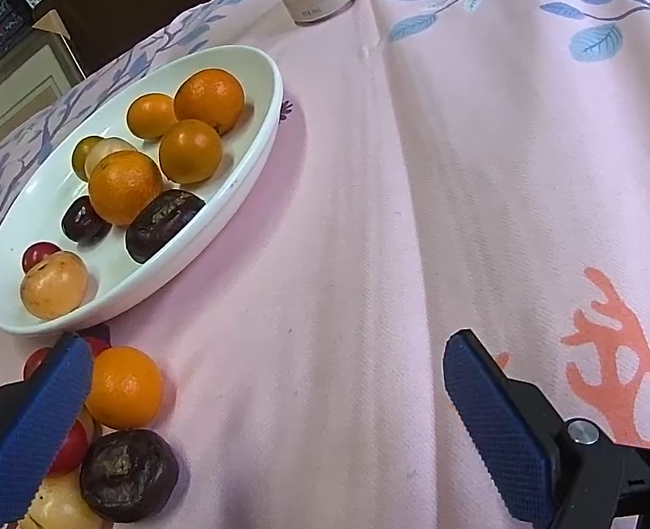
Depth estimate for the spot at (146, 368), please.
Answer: ~18.1 cm.
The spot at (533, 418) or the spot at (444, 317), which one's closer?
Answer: The spot at (533, 418).
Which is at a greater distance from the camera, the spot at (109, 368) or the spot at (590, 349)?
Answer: The spot at (109, 368).
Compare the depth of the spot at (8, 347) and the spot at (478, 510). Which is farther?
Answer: The spot at (8, 347).
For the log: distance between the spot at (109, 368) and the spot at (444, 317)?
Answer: ~13.4 cm.
